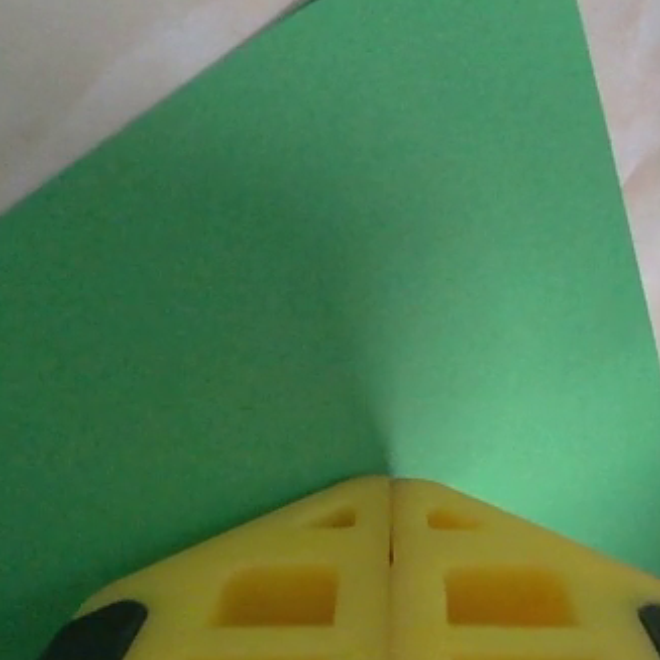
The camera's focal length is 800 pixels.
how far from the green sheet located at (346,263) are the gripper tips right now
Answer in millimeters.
Approx. 35 mm
